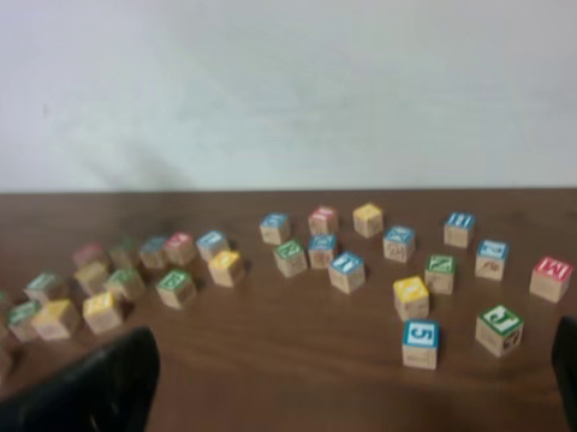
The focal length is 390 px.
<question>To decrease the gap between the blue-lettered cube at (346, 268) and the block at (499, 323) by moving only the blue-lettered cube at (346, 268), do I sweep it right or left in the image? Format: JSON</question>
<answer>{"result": "right"}</answer>
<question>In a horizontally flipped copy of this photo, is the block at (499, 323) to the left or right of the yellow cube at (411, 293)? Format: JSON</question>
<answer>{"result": "left"}</answer>
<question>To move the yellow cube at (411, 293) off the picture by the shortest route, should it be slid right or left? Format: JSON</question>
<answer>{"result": "right"}</answer>
